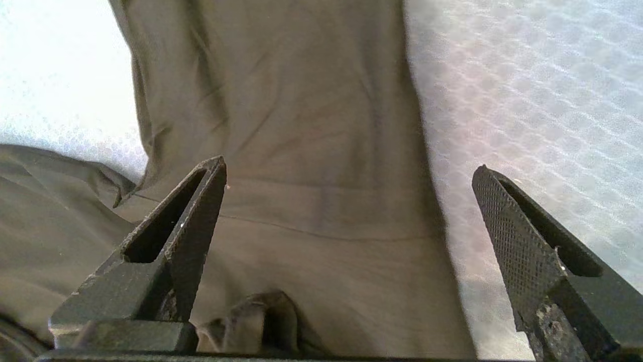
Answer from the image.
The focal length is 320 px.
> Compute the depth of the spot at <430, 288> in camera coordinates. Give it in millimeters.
Somewhere near 139 mm.
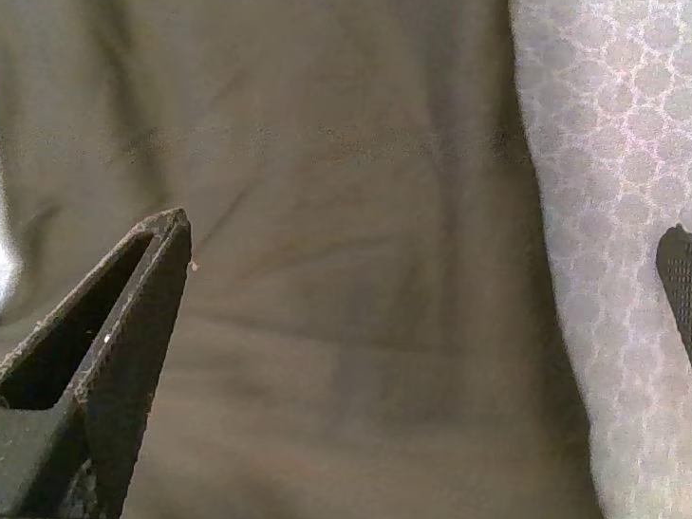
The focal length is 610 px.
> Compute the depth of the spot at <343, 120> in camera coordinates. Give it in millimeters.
Somewhere near 146 mm.
